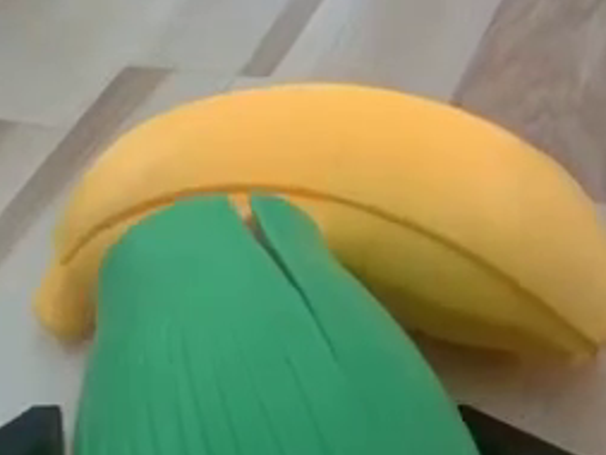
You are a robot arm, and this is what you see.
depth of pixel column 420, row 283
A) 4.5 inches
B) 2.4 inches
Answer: A) 4.5 inches
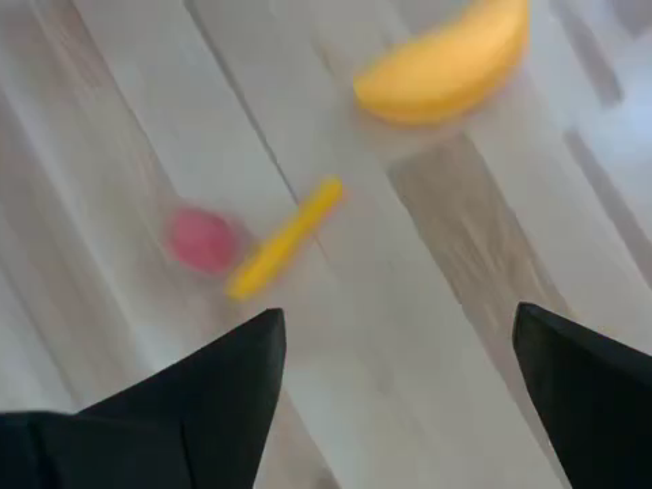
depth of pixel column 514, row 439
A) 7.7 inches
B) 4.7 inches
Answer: A) 7.7 inches
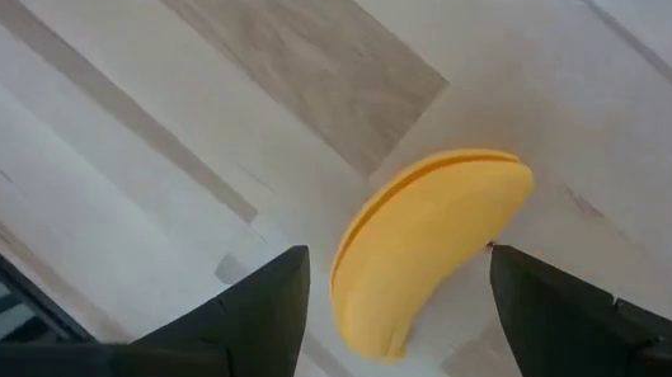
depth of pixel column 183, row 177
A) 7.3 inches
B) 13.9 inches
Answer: A) 7.3 inches
